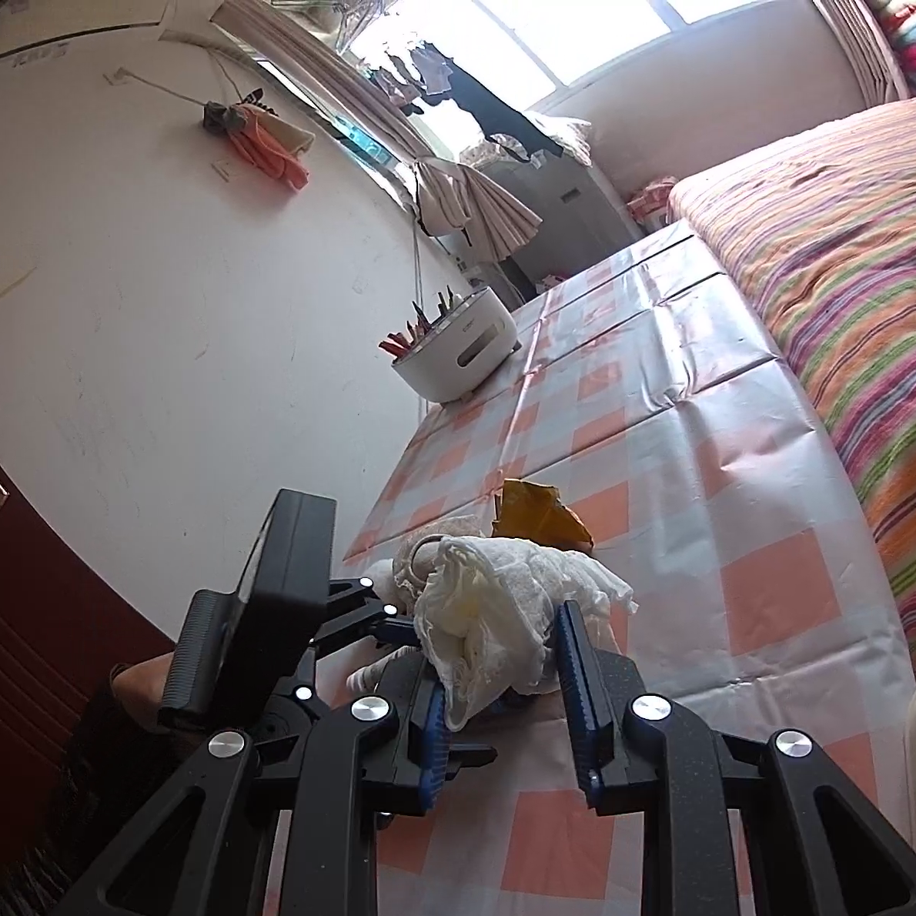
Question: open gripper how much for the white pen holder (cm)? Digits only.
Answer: 12

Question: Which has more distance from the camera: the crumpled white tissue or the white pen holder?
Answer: white pen holder

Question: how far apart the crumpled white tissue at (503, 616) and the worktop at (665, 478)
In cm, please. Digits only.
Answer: 24

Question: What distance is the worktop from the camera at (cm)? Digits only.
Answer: 32

